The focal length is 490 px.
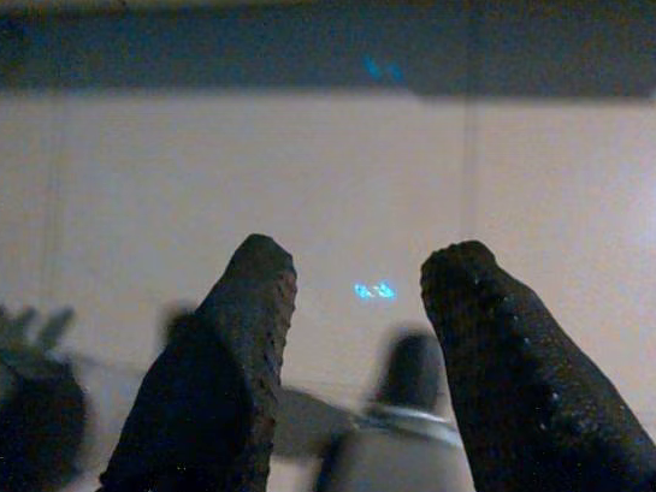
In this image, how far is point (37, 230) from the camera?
0.708 m

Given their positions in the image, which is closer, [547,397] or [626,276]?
[547,397]

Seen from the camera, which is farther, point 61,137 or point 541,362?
point 61,137

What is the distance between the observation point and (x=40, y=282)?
70.5cm

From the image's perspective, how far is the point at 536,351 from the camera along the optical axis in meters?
0.064

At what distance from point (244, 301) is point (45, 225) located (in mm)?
752

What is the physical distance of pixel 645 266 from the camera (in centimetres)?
54.0

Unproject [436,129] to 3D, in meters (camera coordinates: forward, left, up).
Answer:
(0.594, -0.136, 0.147)

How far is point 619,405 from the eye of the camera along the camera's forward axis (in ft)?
0.201

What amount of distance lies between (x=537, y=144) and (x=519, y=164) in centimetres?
3.1

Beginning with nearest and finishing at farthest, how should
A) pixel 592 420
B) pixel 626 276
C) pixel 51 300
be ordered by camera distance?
pixel 592 420
pixel 626 276
pixel 51 300

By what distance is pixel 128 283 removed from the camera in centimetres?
67.3

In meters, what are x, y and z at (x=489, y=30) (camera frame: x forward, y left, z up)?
(0.586, -0.202, 0.270)

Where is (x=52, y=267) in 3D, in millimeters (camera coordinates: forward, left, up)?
(701, 401, -31)

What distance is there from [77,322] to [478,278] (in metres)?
0.726

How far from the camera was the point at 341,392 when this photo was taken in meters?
0.594

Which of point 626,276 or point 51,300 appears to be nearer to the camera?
point 626,276

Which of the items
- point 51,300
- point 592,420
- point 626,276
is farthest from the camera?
point 51,300

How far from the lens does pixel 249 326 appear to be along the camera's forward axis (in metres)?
0.069

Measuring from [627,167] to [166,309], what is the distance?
60.4 cm

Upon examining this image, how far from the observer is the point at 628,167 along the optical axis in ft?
1.796

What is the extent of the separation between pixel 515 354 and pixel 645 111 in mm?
616

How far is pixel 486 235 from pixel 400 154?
0.146 metres
